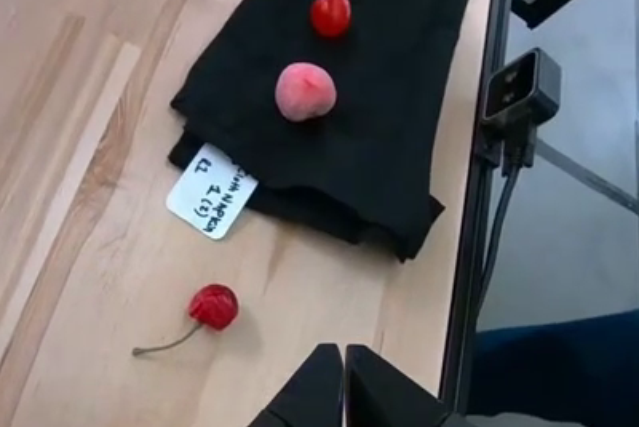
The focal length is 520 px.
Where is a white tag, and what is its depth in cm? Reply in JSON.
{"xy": [213, 189], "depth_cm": 27.9}
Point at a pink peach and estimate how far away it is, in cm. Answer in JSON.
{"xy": [305, 87], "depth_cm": 28.9}
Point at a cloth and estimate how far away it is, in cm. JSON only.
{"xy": [337, 165], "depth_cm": 29.6}
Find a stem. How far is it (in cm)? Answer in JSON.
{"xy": [152, 349], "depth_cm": 25.0}
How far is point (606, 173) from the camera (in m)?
1.98
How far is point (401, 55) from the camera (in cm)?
35.4
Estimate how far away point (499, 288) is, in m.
1.57
